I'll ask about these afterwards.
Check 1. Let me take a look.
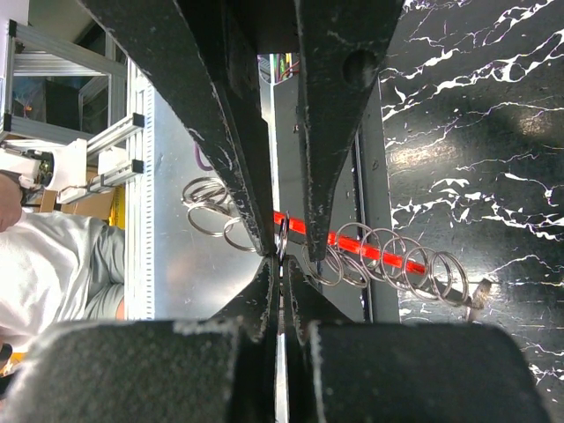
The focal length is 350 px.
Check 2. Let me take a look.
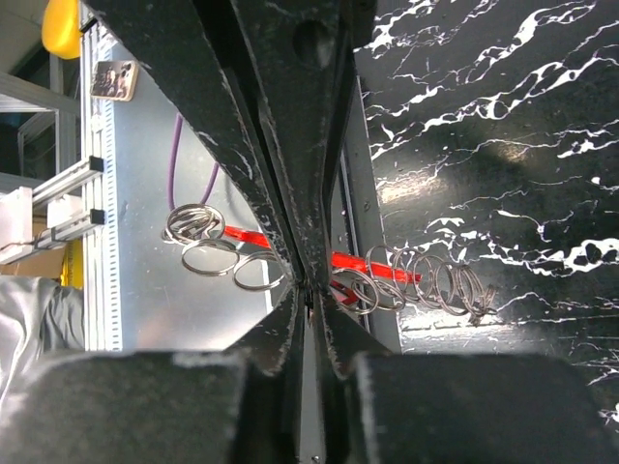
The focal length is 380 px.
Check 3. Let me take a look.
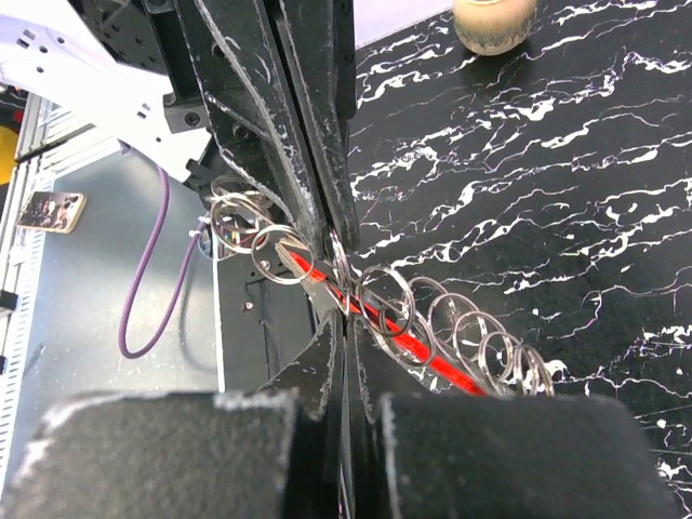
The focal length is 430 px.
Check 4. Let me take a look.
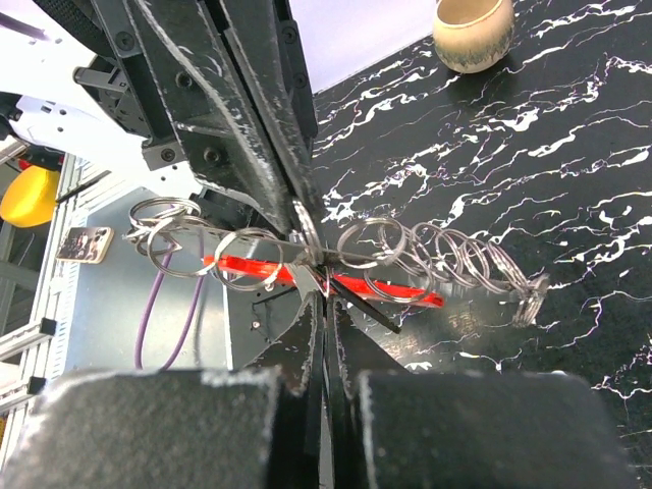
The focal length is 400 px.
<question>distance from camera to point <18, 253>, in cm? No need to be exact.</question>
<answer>232</answer>
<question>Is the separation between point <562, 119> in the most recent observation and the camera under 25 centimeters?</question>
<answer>No.</answer>
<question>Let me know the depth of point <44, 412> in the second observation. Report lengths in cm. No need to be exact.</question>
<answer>3</answer>
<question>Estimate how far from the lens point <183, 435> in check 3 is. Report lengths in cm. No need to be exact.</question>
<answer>3</answer>
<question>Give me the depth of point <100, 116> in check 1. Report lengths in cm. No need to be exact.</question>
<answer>241</answer>
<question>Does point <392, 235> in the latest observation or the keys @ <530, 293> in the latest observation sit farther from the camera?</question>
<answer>point <392, 235> in the latest observation</answer>
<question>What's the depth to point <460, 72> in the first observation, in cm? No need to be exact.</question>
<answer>36</answer>
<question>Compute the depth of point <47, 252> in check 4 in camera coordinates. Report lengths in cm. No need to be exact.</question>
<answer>85</answer>
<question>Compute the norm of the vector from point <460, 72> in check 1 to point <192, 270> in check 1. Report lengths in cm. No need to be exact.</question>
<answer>51</answer>
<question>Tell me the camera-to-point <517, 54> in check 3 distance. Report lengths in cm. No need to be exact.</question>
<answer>56</answer>
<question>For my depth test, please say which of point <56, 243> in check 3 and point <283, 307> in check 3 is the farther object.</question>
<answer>point <56, 243> in check 3</answer>
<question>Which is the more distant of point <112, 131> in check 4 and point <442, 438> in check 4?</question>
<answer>point <112, 131> in check 4</answer>
